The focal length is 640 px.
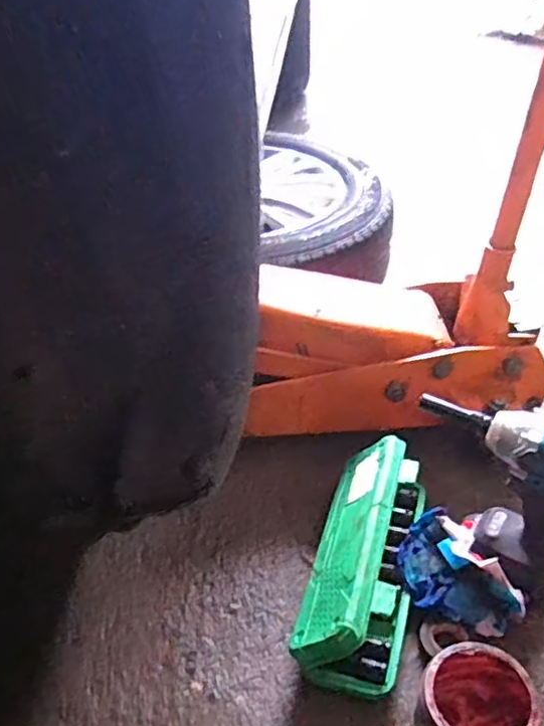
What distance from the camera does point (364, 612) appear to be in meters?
0.588

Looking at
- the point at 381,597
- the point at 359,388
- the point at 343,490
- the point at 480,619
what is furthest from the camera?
the point at 359,388

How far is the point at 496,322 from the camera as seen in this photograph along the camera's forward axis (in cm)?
82.4

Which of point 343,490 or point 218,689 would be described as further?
point 343,490

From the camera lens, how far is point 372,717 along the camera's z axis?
60.7 centimetres

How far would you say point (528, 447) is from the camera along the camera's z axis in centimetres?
59.7

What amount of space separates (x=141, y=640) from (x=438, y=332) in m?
0.528

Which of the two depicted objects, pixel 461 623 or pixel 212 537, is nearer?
pixel 461 623

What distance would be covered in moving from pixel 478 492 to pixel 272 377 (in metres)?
0.308

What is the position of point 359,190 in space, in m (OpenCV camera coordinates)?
(0.151, -0.293, 1.123)

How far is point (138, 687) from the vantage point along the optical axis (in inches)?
25.27

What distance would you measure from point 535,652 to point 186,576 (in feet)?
1.307

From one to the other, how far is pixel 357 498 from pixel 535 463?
21.0 cm

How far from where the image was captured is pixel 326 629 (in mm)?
590

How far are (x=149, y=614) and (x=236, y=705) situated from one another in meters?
0.143

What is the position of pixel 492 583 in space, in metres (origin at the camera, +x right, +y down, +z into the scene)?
(0.239, 0.239, 0.668)

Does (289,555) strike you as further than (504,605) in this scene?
Yes

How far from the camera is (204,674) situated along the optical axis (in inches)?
25.56

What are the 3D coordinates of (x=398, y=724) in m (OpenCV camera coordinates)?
(0.123, 0.353, 0.597)

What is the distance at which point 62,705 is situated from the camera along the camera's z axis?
0.631 meters

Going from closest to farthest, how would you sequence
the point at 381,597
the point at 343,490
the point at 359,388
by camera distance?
the point at 381,597, the point at 343,490, the point at 359,388

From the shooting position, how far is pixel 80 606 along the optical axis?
724 millimetres

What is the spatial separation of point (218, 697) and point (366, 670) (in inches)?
5.97
